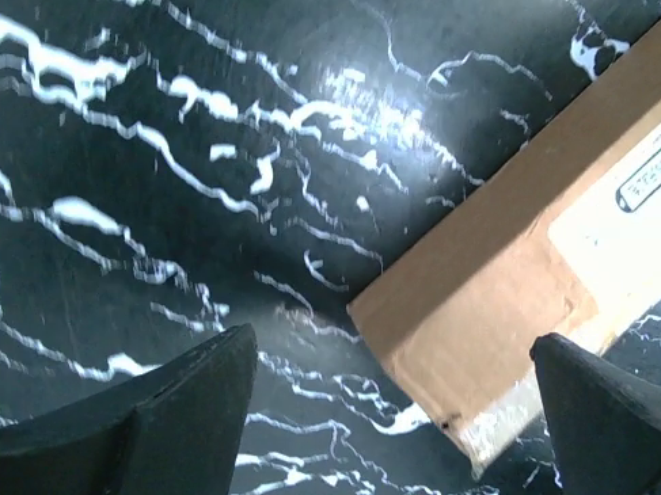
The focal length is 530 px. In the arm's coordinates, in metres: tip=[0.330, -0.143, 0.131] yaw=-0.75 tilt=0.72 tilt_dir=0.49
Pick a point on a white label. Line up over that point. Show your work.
White label: pixel (634, 233)
Going straight down, the gripper lands at: (333, 268)
Error right in the picture ≈ 0.113 m
Error up in the picture ≈ 0.024 m
Picture right, in the arm's axes = (cos(yaw), sin(yaw)) = (cos(-0.75), sin(-0.75)) = (0.732, -0.682)
Picture up, in the arm's axes = (-sin(yaw), cos(yaw)) = (0.682, 0.732)
Move = error right × picture right + error up × picture up = 0.113 × (0.732, -0.682) + 0.024 × (0.682, 0.732) = (0.099, -0.059) m
Target = tip + move = (0.330, -0.143) + (0.099, -0.059) = (0.429, -0.202) m
Length of the move = √(0.099² + (-0.059)²) = 0.115 m
Lined up already (within 0.02 m)? 0.115 ≥ 0.02, so no
